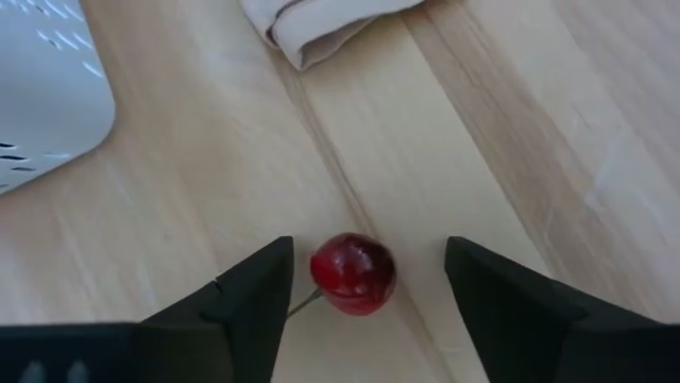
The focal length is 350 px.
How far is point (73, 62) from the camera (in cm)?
10.0
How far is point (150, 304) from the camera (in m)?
0.11
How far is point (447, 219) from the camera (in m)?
0.11
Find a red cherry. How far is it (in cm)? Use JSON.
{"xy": [353, 264], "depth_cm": 9.6}
